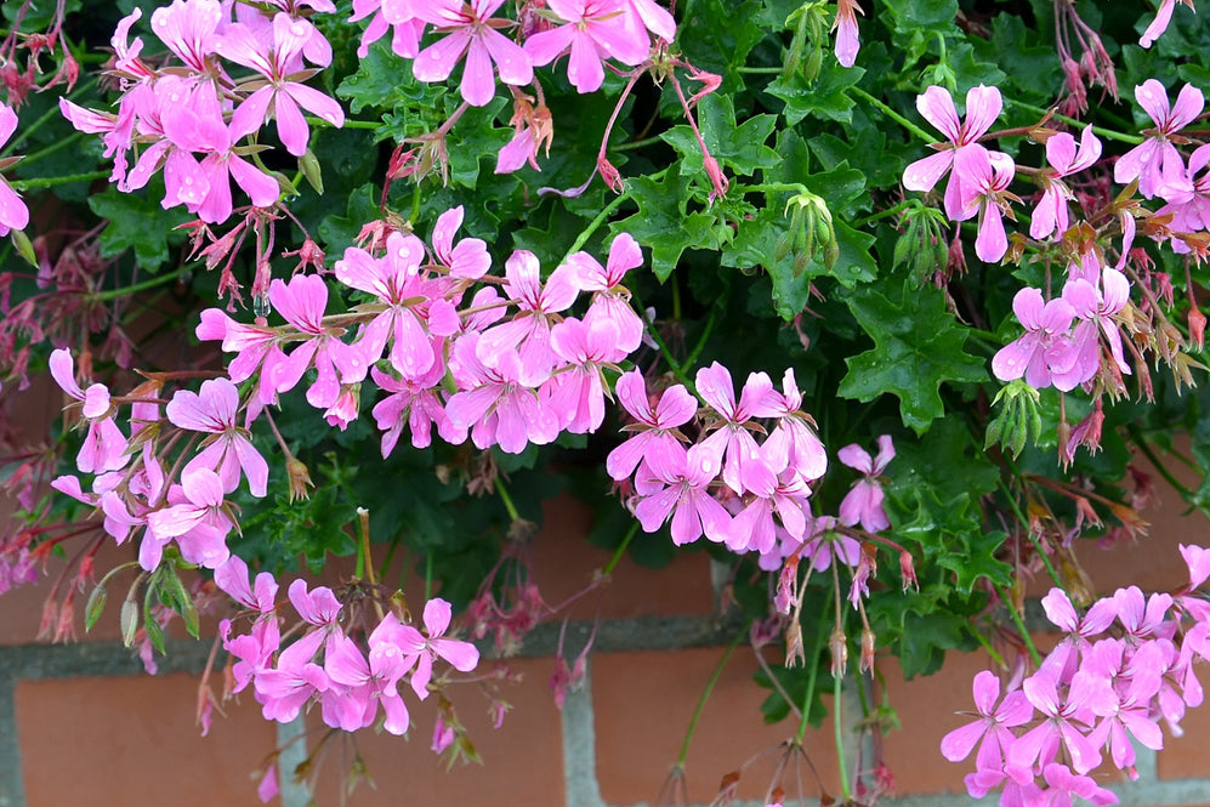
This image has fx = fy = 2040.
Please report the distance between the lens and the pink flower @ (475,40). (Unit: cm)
71.8 cm.
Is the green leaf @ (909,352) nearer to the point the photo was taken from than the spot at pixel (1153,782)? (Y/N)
Y
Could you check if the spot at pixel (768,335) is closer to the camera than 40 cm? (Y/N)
N
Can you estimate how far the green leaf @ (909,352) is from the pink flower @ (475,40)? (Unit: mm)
Close to 223 mm.
